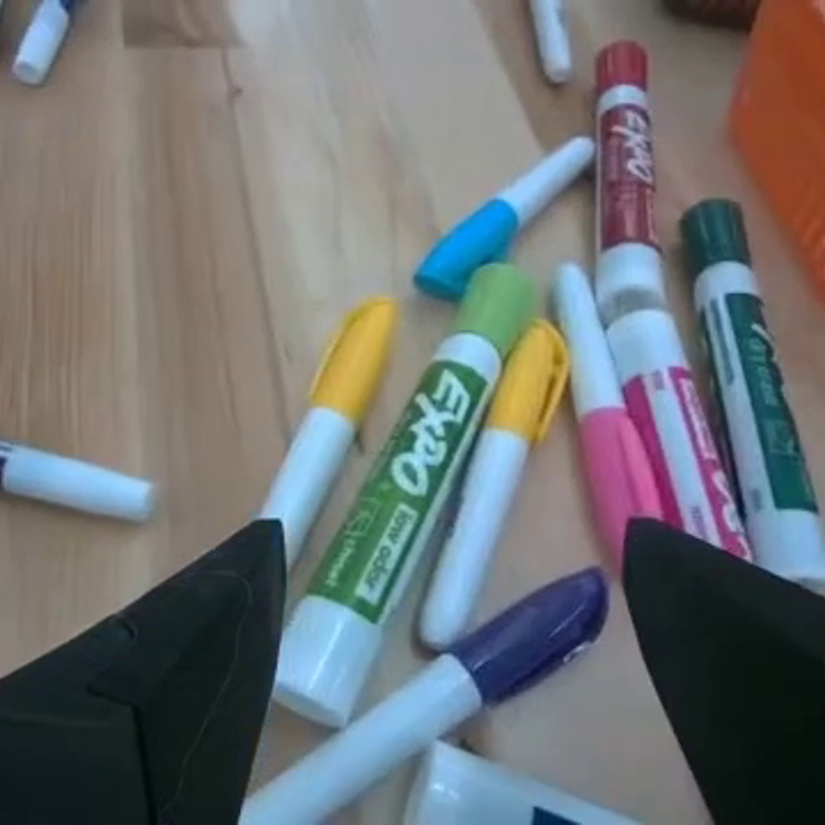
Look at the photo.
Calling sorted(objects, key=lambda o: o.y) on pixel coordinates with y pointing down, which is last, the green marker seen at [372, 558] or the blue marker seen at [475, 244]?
the green marker
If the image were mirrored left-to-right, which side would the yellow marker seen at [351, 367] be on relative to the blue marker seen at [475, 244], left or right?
right
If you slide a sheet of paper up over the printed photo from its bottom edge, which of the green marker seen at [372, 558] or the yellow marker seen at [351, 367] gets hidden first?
the green marker
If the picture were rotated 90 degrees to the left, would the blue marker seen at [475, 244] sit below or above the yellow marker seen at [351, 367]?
above
